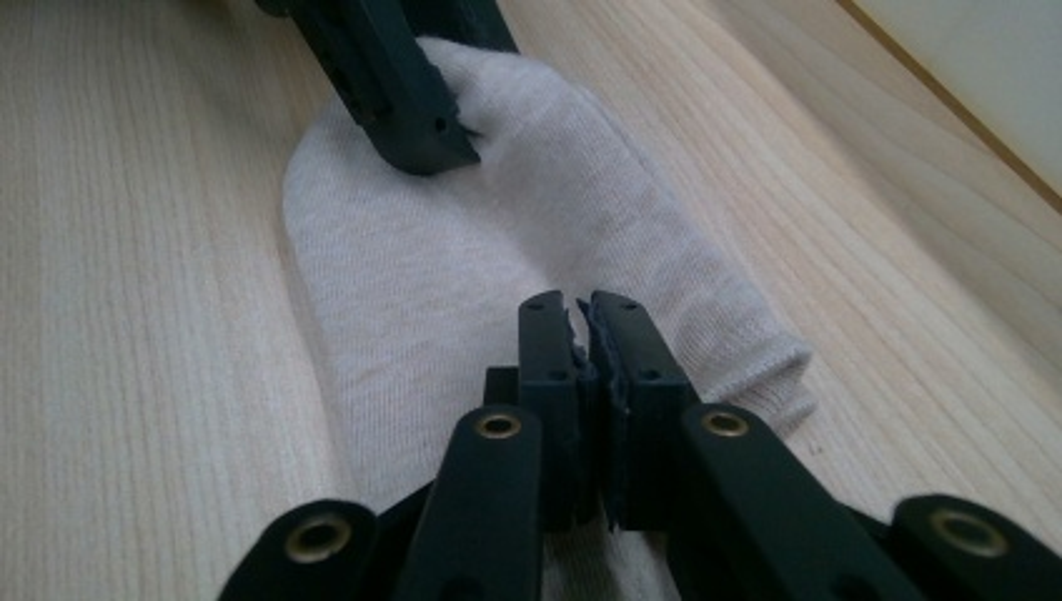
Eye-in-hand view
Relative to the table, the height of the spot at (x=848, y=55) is 0 mm.
